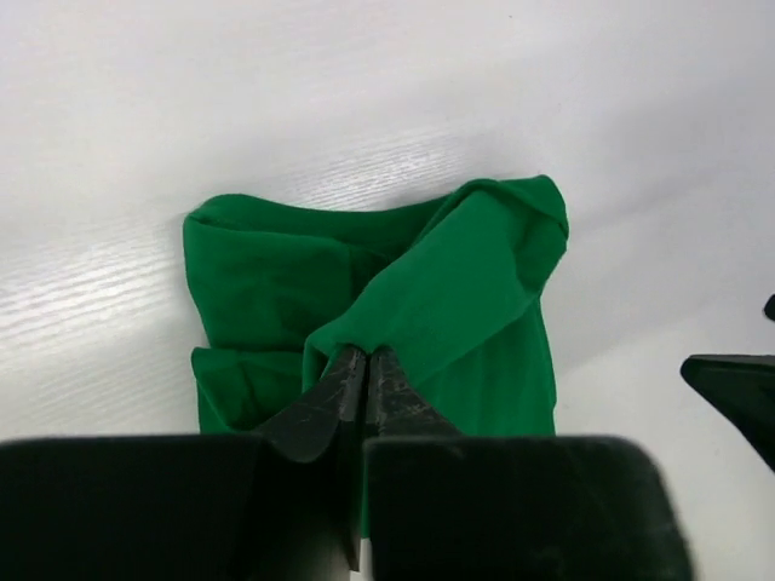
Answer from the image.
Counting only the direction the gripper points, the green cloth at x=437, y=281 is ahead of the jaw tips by 0.042 meters.
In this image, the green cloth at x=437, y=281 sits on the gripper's right.
